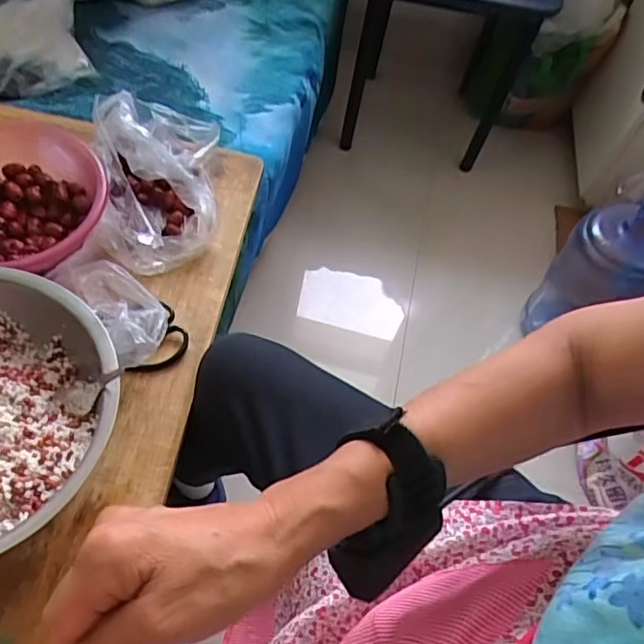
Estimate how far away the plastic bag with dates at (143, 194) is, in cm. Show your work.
Endpoints: (150, 102), (150, 276)
True size ≈ 22.0 cm
Size in pixels = 276 − 102 = 174 px
Focal length ≈ 570 px
Distance from the camera = focal length × true size ÷ size in pixels = 570 × 22.0 ÷ 174 = 72.1 cm
